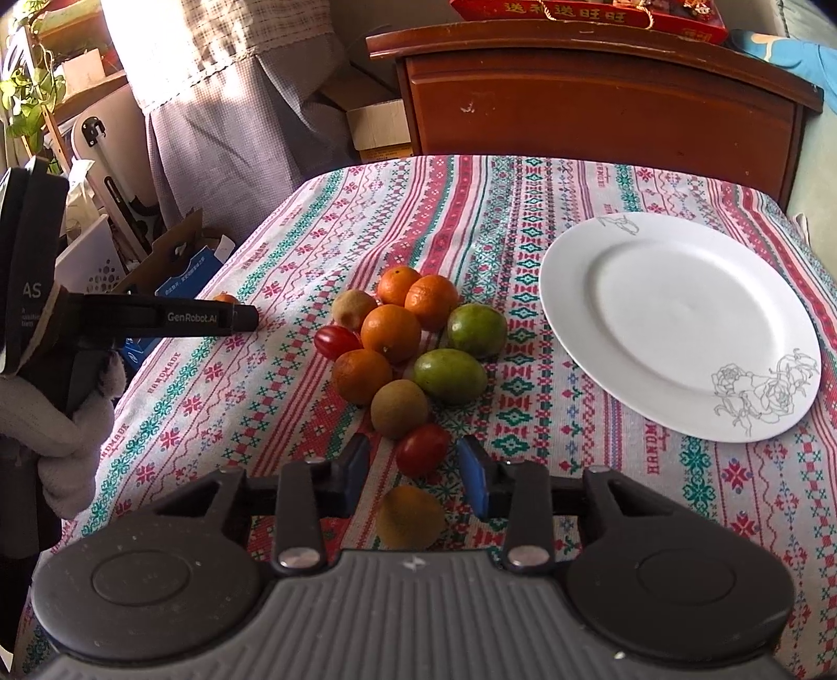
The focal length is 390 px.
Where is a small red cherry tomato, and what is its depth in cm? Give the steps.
Position in the image: (421, 449)
Edge pixels: (400, 472), (443, 429)
Size in the image = sqrt((443 - 400)^2 + (472 - 429)^2) = 61 px
True size: about 2.7 cm
Distance from the camera = focal length * true size / size in the image = 390 * 2.7 / 61 = 17.3 cm
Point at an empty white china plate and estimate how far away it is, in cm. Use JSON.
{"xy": [675, 319], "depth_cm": 19.7}
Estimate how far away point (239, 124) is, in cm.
46.6
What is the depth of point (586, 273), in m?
0.230
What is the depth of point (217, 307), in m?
0.180
